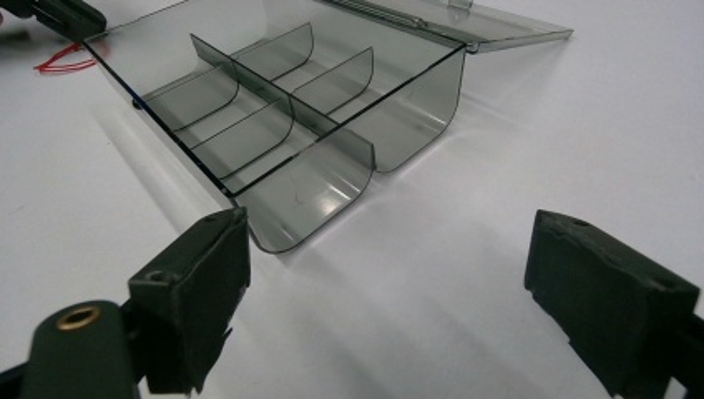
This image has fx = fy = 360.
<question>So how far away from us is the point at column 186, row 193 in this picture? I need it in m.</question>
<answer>0.183 m</answer>
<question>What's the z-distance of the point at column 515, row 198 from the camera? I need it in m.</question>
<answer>0.157 m</answer>
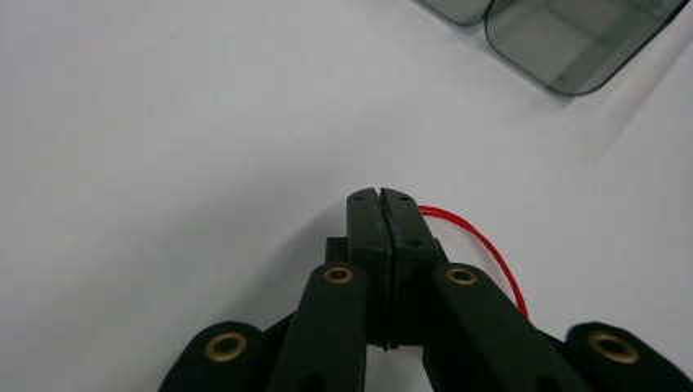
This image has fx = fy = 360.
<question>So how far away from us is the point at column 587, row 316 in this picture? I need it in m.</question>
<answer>0.119 m</answer>
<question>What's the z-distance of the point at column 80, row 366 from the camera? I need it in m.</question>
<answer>0.096 m</answer>
